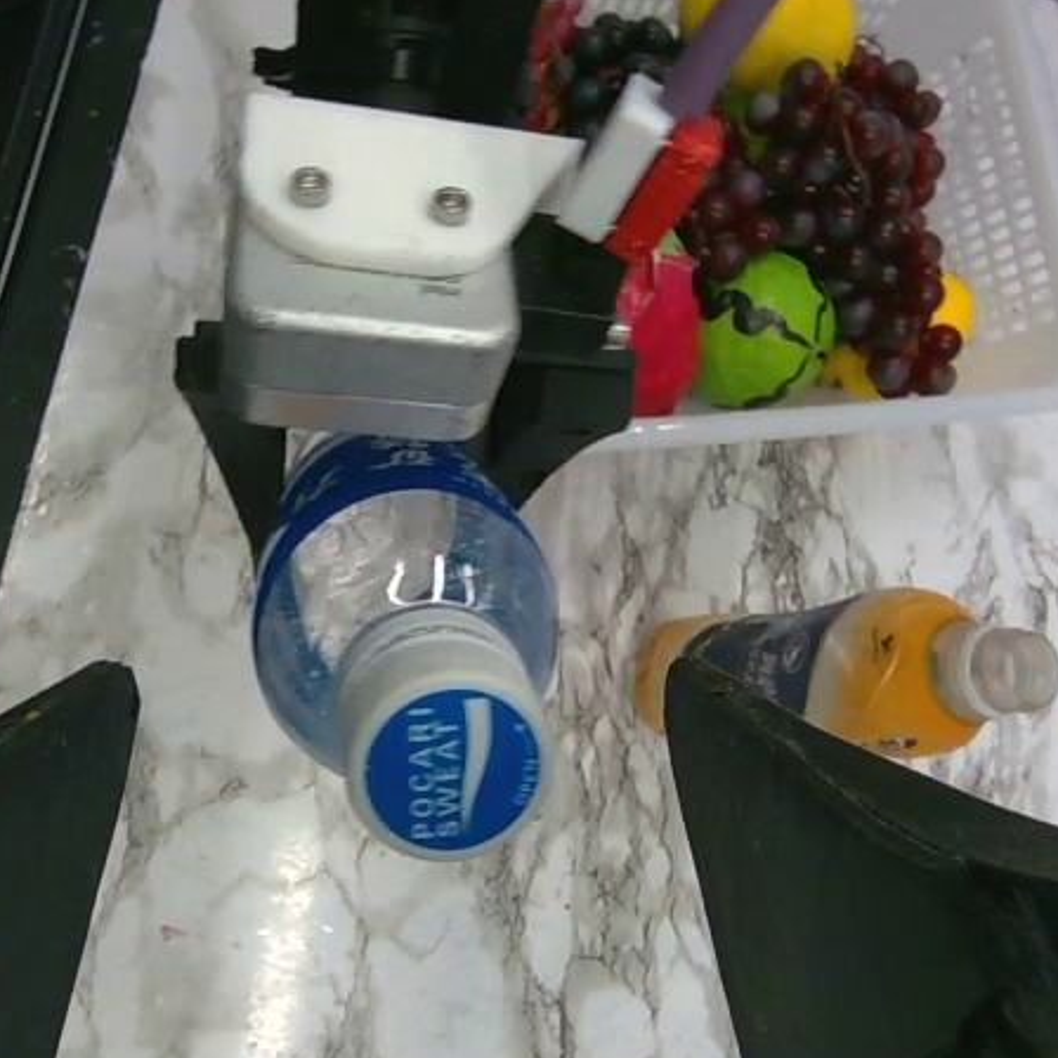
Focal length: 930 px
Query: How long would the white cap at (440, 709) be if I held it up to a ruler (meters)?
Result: Approximately 0.038 metres.
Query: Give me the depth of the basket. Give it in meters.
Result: Approximately 0.500 metres.
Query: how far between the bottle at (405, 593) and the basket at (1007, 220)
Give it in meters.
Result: Approximately 0.505 metres.
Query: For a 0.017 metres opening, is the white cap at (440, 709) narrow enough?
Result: Nope.
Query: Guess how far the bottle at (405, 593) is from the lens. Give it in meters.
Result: Approximately 0.157 metres.
